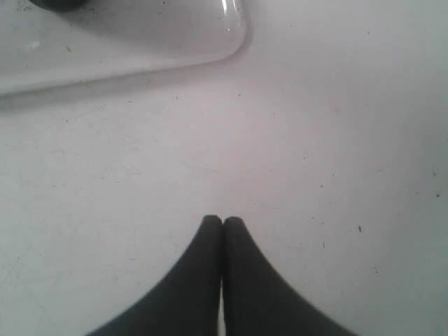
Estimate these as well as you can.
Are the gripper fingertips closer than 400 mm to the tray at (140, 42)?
yes
